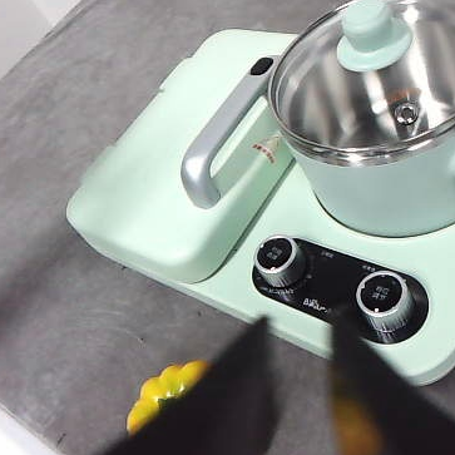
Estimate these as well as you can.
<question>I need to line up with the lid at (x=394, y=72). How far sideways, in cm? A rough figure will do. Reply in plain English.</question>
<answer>The lateral offset of the lid at (x=394, y=72) from the gripper fingertips is 6 cm right.</answer>
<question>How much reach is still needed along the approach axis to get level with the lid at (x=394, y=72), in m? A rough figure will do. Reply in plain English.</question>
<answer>The forward offset of the lid at (x=394, y=72) from the gripper's fingertips along the approach axis is 0.25 m.</answer>
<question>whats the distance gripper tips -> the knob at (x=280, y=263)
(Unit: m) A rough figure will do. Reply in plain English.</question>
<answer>The knob at (x=280, y=263) sits 0.27 m from the gripper's fingertips.</answer>
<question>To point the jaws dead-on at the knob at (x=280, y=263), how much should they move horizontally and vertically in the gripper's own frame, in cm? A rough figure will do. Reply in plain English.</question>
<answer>The alignment correction needed for the knob at (x=280, y=263) in the gripper's own frame is 1 cm left and 11 cm down.</answer>
